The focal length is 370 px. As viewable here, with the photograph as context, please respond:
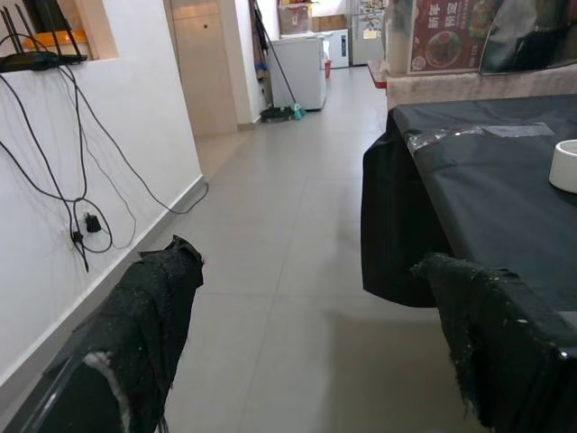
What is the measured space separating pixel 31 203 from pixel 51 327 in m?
0.393

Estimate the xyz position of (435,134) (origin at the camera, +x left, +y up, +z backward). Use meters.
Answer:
(-0.212, 0.119, -0.523)

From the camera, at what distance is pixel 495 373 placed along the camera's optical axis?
7.1 centimetres

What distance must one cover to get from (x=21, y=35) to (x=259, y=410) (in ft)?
4.266

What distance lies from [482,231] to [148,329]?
0.310 m

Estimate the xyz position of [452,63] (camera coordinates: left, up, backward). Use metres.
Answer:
(-0.431, 0.405, -0.955)

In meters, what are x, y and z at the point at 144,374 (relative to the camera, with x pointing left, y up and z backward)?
(0.027, -0.029, -0.068)

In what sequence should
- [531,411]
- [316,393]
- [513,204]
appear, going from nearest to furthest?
[531,411]
[513,204]
[316,393]

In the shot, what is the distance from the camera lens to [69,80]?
1210 millimetres

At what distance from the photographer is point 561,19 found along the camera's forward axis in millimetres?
881

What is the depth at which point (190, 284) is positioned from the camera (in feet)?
0.309

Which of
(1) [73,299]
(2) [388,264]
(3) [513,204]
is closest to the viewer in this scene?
(3) [513,204]

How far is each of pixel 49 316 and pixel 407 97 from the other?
1.239 meters

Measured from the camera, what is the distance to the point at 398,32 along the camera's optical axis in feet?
3.201

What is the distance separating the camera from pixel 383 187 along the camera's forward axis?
2.495 feet

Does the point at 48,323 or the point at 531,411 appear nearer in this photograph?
the point at 531,411

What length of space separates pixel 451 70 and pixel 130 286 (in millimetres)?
1080

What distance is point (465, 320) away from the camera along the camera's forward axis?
81mm

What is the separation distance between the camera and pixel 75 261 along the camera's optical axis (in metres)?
1.234

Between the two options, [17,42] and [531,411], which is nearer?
[531,411]

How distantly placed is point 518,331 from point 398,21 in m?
1.081

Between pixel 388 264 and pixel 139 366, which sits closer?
pixel 139 366

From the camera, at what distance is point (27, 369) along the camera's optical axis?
1.049 metres
